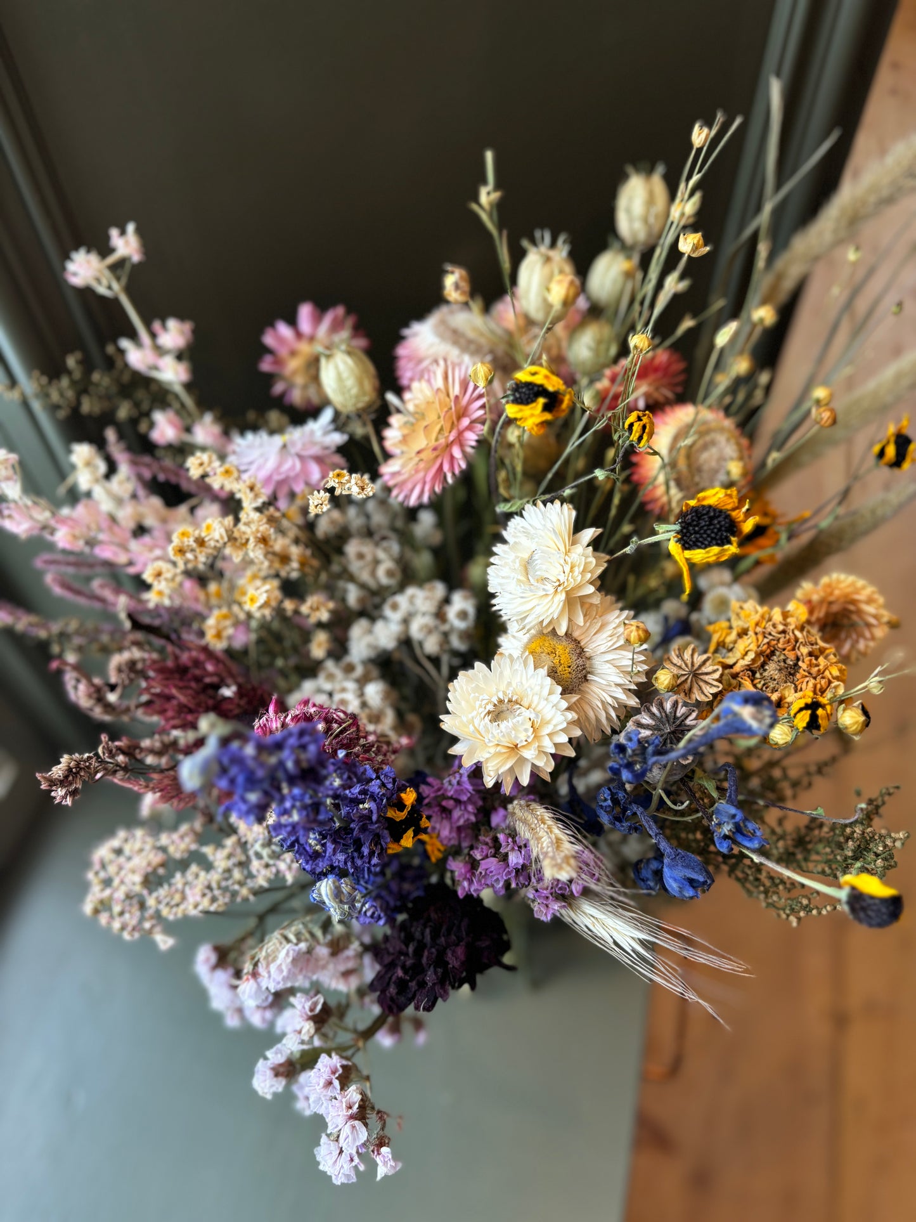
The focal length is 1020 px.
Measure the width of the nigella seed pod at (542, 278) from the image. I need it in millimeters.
19 millimeters

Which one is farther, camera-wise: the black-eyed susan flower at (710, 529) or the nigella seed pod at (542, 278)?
the nigella seed pod

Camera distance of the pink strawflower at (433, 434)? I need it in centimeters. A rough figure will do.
31 centimeters

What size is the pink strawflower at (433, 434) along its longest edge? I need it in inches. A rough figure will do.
2 inches

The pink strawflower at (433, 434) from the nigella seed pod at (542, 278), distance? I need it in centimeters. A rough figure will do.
8 centimeters

